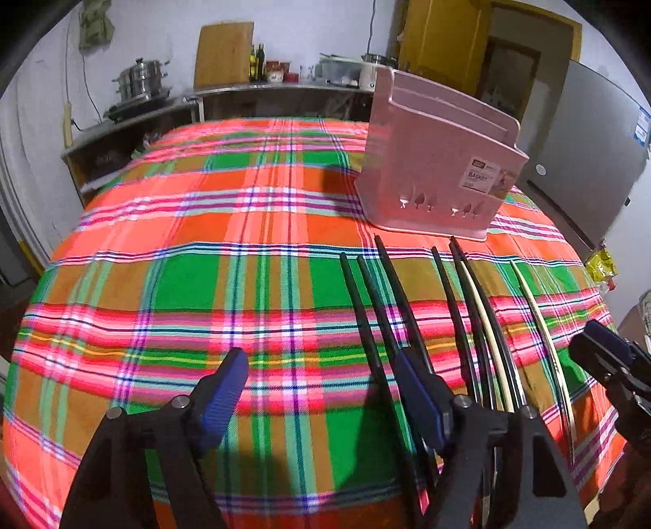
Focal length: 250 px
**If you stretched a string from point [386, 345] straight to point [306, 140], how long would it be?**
Best guess: 12.2 in.

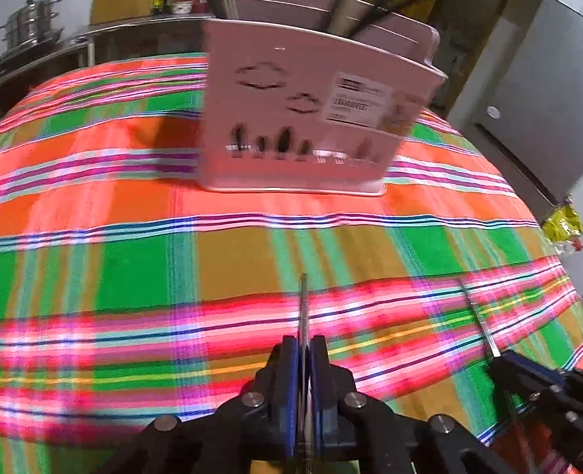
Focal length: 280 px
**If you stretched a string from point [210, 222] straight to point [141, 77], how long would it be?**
Best guess: 11.0 in.

